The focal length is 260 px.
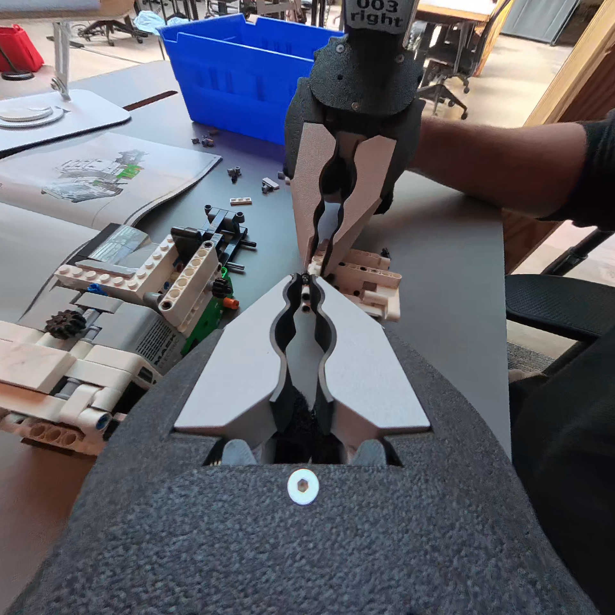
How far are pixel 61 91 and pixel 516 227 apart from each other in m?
0.981

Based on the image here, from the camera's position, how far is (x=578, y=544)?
17.1 centimetres

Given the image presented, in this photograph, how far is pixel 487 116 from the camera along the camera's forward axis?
280.7 centimetres

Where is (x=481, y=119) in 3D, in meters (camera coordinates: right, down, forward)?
(1.851, -1.997, 2.738)

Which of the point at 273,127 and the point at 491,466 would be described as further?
the point at 273,127

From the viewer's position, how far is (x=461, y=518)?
46 millimetres

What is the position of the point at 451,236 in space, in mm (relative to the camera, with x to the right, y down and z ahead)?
(162, -80, 291)

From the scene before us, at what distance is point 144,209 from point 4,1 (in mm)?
245

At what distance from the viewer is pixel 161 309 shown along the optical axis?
0.431 feet

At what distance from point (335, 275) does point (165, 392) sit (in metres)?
0.141

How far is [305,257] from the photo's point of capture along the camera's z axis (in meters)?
0.180

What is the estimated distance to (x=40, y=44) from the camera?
9.813 feet

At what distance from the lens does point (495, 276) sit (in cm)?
25.8

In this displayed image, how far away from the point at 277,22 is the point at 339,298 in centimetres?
57.2

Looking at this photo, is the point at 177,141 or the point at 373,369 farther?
the point at 177,141

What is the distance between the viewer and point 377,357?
0.085 metres
